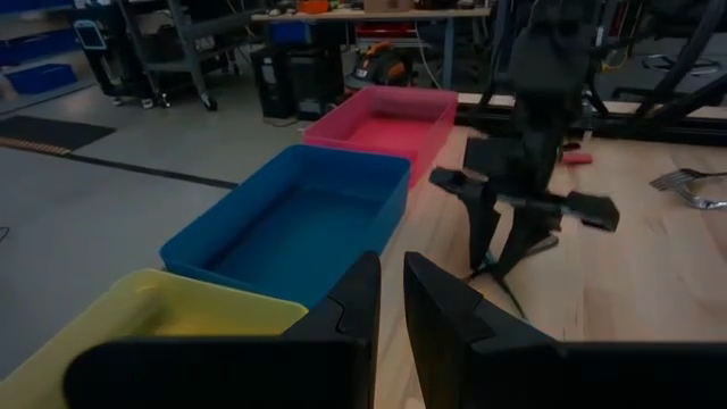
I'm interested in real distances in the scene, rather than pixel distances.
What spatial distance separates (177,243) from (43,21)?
5.834 meters

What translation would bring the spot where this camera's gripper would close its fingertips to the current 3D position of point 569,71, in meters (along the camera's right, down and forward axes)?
(0.146, -0.125, 0.171)

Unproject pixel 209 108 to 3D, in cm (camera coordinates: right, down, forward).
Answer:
(-147.5, -93.9, 345.0)

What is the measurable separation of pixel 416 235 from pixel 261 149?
239.8cm

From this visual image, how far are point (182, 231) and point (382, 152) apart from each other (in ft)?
0.879

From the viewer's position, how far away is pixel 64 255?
177.3cm

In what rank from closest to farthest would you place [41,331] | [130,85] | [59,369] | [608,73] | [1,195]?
[59,369], [41,331], [1,195], [608,73], [130,85]

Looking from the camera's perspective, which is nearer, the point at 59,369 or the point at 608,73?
the point at 59,369

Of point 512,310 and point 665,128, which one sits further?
point 665,128

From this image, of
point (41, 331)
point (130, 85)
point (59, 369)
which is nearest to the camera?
point (59, 369)

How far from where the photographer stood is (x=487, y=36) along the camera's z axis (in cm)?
293.2

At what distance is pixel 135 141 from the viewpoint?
2.913m

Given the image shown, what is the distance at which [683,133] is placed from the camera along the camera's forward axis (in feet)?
1.881

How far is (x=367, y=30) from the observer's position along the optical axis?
10.693 feet

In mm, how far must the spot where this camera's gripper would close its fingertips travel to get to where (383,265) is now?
298

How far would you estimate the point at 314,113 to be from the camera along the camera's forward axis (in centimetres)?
310.7

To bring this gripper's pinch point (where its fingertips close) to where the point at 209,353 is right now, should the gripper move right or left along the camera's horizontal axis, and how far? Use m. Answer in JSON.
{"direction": "left", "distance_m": 0.025}

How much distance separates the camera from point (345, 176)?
0.527m

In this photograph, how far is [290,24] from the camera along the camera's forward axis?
9.887 feet

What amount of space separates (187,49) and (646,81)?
12.145 ft

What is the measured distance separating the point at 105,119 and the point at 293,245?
387.1 cm

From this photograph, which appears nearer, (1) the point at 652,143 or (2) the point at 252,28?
(1) the point at 652,143

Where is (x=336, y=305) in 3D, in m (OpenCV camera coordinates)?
(-0.006, 0.019, 0.071)

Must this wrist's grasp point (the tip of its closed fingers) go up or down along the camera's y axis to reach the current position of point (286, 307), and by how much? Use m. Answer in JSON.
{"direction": "down", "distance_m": 0.058}

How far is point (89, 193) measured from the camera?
2.264 m

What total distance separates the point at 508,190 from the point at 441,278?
294 millimetres

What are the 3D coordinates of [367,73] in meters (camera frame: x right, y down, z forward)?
(0.009, -0.892, 2.429)
